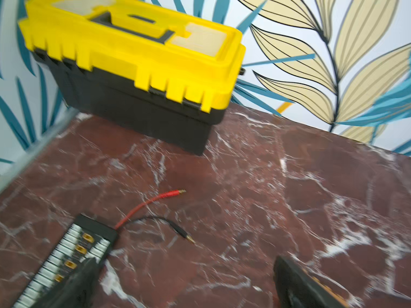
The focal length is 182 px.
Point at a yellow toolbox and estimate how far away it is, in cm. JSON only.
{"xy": [137, 56], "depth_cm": 26.1}
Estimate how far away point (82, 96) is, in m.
0.370
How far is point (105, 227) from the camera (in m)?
0.260
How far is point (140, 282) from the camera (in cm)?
24.4
